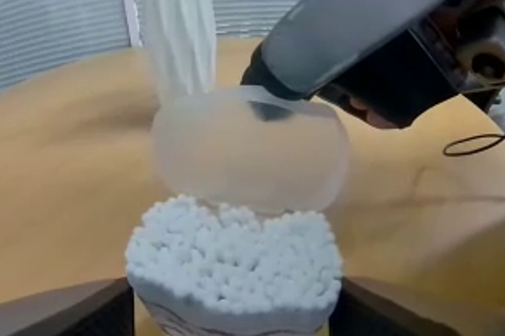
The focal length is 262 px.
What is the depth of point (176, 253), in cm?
7.1
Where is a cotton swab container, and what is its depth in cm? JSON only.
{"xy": [237, 288], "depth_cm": 6.3}
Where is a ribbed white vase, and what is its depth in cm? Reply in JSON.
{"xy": [176, 19], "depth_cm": 21.9}
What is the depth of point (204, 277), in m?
0.065
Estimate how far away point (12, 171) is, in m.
0.235
